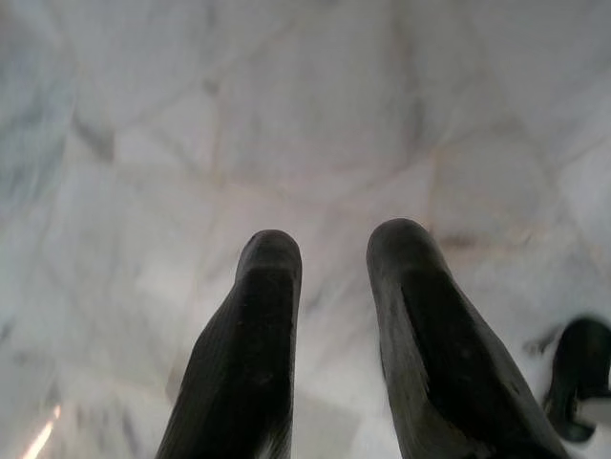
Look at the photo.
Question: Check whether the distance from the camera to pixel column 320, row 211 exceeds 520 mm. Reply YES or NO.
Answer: YES

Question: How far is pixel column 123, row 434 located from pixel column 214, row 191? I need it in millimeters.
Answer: ~478 mm

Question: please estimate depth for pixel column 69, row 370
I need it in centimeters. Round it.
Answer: Its depth is about 75 cm.

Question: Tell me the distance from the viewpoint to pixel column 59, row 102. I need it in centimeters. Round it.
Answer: 81 cm, roughly.

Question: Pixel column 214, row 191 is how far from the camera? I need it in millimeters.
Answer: I'd estimate 704 mm.

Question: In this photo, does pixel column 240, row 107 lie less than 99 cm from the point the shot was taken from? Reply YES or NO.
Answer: YES

